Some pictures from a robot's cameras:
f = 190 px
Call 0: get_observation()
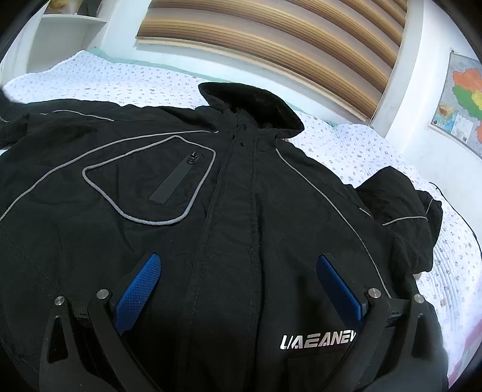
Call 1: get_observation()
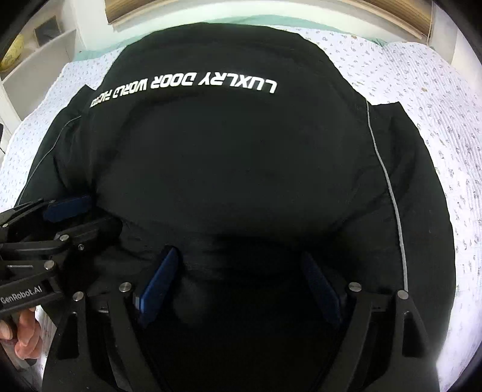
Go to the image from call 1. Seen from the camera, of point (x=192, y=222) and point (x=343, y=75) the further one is point (x=343, y=75).
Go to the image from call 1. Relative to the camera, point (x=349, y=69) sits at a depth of 26.9cm.
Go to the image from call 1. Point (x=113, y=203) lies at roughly 12.9cm from the camera.
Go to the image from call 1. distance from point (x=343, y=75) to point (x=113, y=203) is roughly 41.9cm
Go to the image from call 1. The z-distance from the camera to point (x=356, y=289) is 6.5cm.
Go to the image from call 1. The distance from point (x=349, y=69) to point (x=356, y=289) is 42.3cm.
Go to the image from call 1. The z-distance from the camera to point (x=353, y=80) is 24.9cm.
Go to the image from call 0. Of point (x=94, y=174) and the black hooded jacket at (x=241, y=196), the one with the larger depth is the black hooded jacket at (x=241, y=196).
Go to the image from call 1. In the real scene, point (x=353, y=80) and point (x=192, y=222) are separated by 37.3cm, point to point.
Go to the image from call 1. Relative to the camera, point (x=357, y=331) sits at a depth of 4.5cm.
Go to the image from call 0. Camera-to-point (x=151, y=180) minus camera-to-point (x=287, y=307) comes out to 4.6cm.
